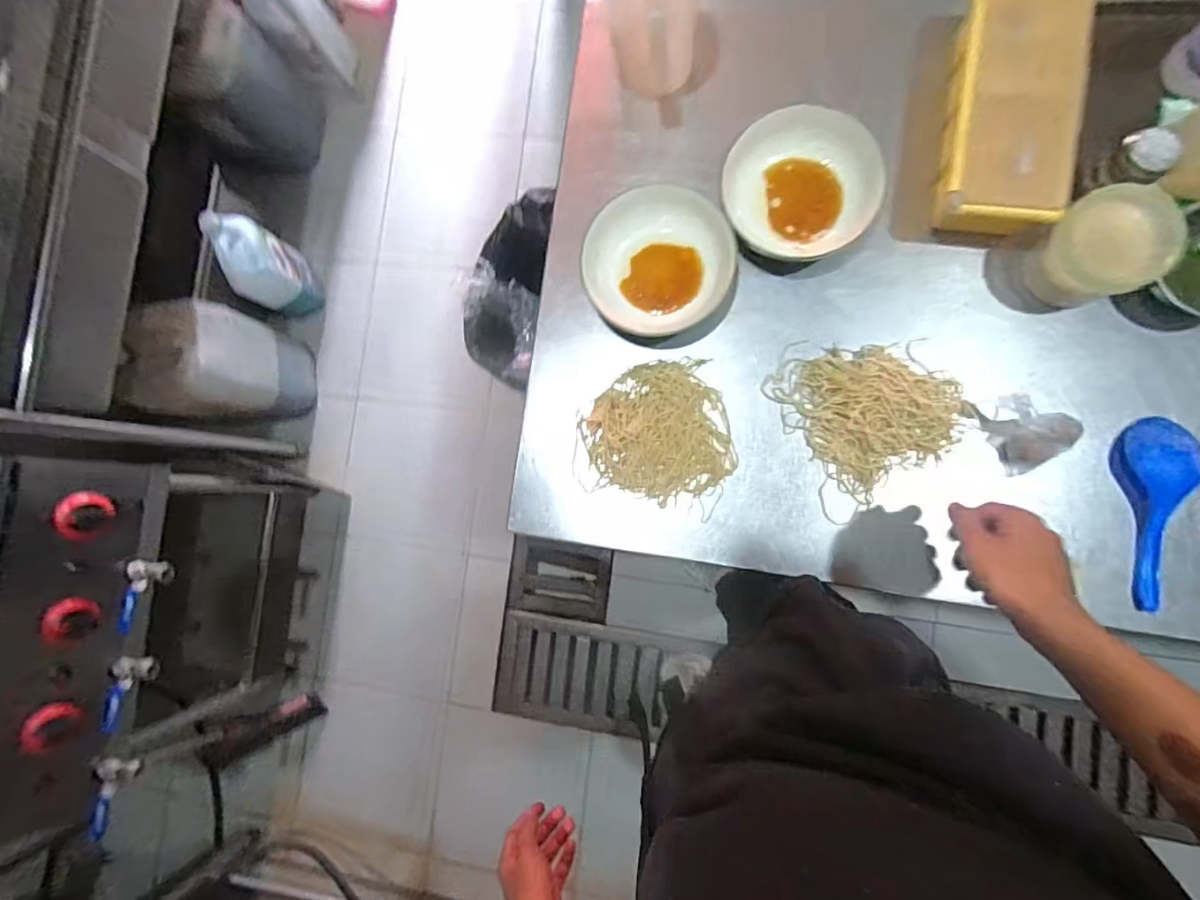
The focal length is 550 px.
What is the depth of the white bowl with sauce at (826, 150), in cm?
63.0
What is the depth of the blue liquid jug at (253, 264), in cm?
152.6
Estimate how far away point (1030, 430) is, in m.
0.556
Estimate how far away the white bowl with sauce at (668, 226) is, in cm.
63.7
